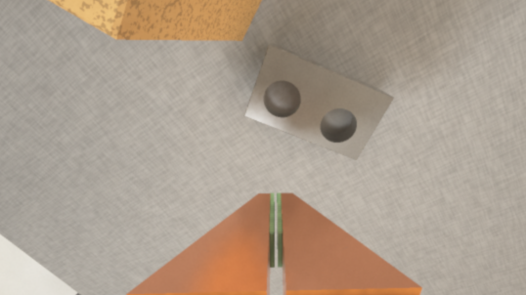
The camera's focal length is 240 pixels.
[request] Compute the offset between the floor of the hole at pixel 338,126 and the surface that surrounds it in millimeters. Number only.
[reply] 14
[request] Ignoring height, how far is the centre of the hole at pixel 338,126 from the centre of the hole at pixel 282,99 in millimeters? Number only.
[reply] 38
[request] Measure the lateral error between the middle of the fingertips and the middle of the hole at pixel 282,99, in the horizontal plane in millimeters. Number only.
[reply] 35
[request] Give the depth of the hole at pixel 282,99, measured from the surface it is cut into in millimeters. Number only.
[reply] 8
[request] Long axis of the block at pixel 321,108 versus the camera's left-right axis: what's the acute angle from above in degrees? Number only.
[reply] 20
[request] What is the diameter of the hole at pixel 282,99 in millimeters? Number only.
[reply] 22
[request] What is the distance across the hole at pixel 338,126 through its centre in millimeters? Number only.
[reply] 22
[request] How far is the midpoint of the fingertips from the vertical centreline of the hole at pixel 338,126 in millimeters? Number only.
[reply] 39
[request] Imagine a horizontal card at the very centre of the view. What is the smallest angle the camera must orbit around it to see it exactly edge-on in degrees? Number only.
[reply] 65
